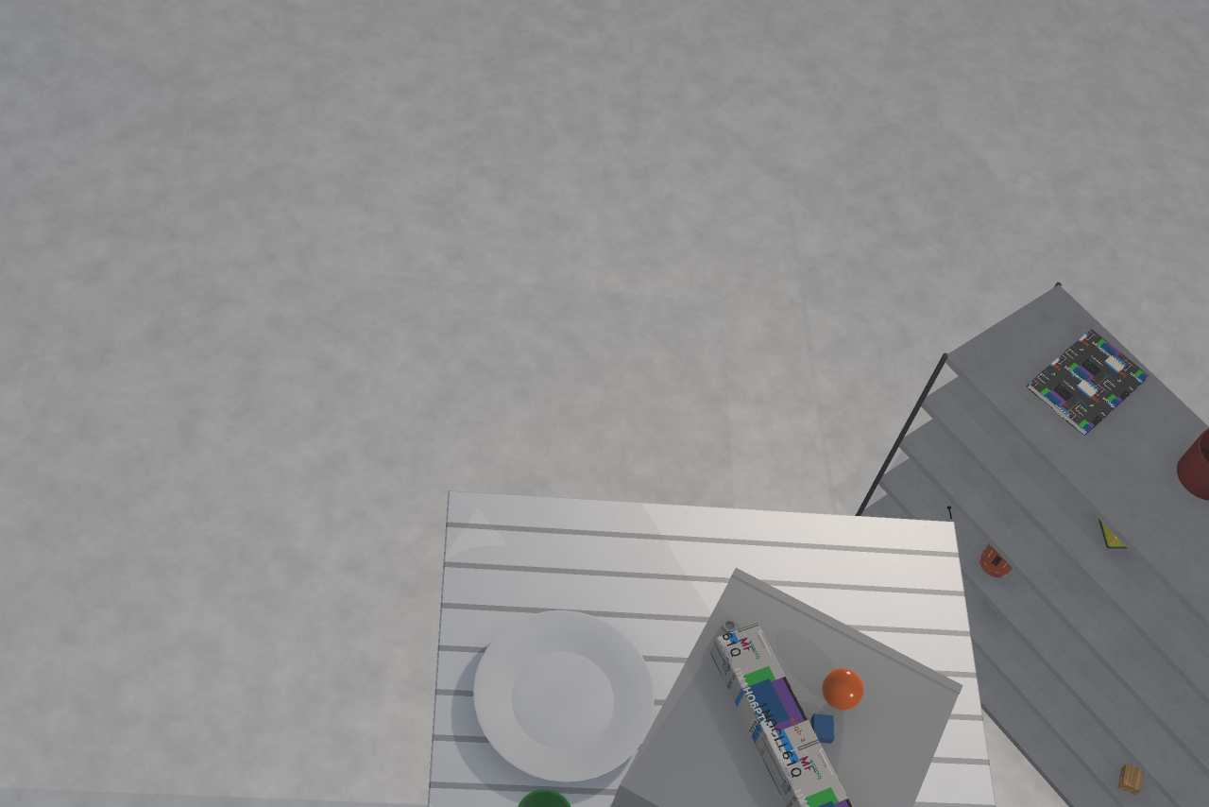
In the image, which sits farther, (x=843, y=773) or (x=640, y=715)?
(x=640, y=715)

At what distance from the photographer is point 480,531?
78.90 inches

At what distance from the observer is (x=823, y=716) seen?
4.669ft

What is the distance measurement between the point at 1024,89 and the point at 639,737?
8.256 ft

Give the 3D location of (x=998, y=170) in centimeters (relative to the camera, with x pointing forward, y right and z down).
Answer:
(363.4, 95.7, -56.5)

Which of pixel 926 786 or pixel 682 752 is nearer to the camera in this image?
pixel 682 752

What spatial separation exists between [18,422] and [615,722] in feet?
5.249

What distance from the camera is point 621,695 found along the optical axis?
1.894 metres

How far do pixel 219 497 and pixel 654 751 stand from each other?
169.1 centimetres

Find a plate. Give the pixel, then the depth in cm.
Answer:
(564, 695), 188.7 cm

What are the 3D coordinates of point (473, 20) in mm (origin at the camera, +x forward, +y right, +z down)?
(3691, -322, -944)

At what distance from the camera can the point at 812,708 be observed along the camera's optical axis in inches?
56.67

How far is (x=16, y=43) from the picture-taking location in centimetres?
345.9

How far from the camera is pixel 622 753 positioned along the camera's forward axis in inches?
72.32

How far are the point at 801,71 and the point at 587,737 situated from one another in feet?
7.576

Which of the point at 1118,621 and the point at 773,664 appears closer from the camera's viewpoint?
the point at 773,664

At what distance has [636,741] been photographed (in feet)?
6.057

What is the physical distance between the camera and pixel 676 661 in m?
1.936
